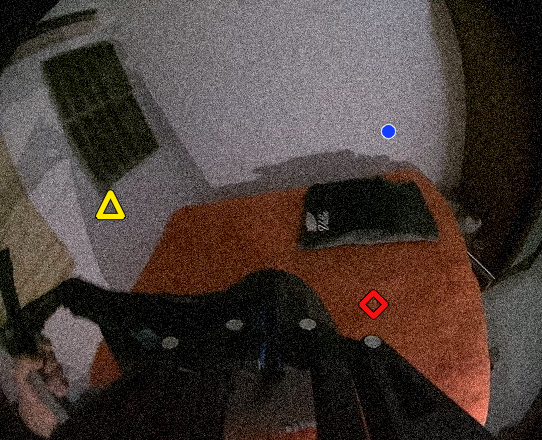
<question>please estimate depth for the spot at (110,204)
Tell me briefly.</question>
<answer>The spot at (110,204) appears at a camera distance of 86 cm.</answer>
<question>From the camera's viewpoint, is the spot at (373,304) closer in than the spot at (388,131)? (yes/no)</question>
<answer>Yes.</answer>
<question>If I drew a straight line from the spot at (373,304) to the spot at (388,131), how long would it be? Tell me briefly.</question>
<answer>Measured in 3D, the distance from the spot at (373,304) to the spot at (388,131) is 77 cm.</answer>
